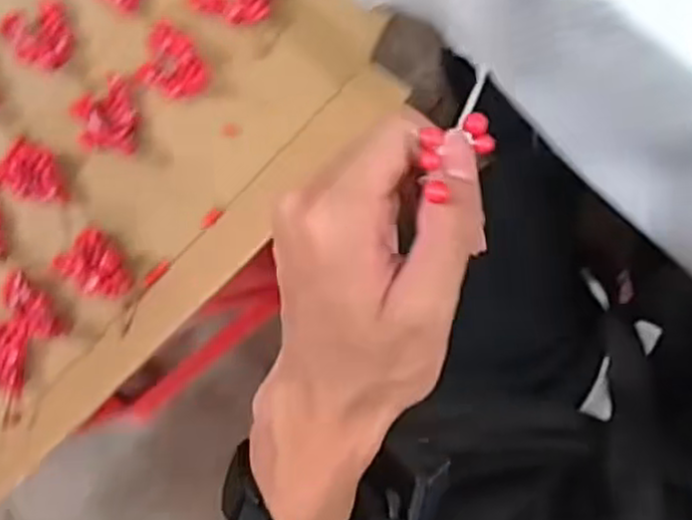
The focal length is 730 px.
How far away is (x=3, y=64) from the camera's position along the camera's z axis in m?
0.59

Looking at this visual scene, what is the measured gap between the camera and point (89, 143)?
22.64 inches

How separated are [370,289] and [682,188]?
235 mm

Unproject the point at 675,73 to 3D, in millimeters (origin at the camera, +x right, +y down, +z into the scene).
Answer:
(145, -82, 318)

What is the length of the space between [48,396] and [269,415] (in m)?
0.36

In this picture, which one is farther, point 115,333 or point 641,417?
point 115,333

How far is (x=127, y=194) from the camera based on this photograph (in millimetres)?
578

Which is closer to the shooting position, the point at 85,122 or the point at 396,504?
the point at 396,504

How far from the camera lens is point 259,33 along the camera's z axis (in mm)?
573

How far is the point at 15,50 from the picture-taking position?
0.58m

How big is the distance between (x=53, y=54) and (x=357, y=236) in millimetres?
444

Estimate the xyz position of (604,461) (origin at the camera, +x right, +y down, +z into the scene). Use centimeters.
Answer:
(14.7, 11.3, 43.4)

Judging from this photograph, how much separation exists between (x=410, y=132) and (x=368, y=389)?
9.1cm

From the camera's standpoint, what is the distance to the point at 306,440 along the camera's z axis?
0.28 metres

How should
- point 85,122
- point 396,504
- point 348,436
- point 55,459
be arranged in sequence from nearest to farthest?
point 348,436, point 396,504, point 85,122, point 55,459

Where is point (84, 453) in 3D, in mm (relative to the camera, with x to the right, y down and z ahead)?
(-384, 280, 1093)

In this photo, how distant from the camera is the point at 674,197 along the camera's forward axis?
1.335 feet

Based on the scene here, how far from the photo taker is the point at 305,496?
28.5 centimetres

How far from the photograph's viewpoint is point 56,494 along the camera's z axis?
109.7 cm

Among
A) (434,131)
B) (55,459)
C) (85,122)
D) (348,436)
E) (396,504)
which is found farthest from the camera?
(55,459)

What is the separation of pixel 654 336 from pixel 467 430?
0.489ft

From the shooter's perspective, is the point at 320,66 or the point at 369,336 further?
the point at 320,66

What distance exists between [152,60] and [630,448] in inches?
17.06
